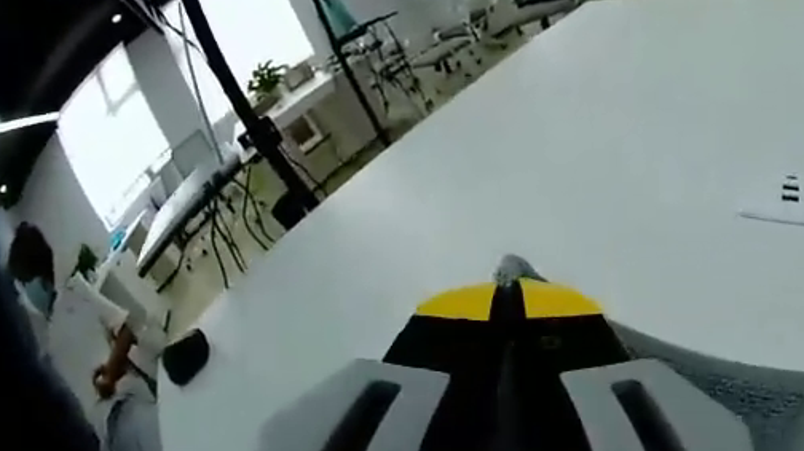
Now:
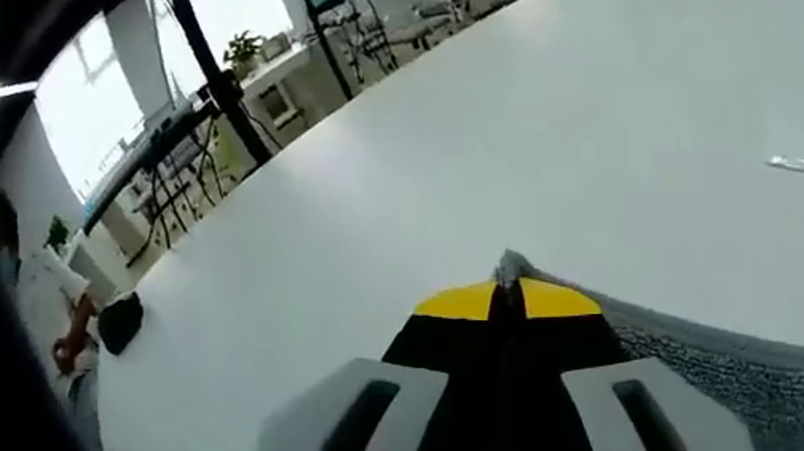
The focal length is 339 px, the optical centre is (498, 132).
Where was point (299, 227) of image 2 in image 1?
[355, 270]
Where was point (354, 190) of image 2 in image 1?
[401, 238]
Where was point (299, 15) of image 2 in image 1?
[320, 43]
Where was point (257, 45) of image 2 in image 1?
[281, 74]
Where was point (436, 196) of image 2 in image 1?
[471, 246]
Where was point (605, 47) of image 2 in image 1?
[611, 97]
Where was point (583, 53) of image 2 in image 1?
[591, 105]
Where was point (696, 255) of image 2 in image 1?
[665, 295]
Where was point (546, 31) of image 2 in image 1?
[560, 77]
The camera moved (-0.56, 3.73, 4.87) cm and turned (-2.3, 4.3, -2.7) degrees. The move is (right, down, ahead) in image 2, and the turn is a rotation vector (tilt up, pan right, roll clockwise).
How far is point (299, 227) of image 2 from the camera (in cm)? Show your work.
In image 1: (355, 270)
Lens distortion: too large to triangulate
Depth by eye ~ 21.7 cm
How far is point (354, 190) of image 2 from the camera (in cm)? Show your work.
In image 1: (401, 238)
Lens distortion: too large to triangulate
Depth by eye ~ 23.8 cm
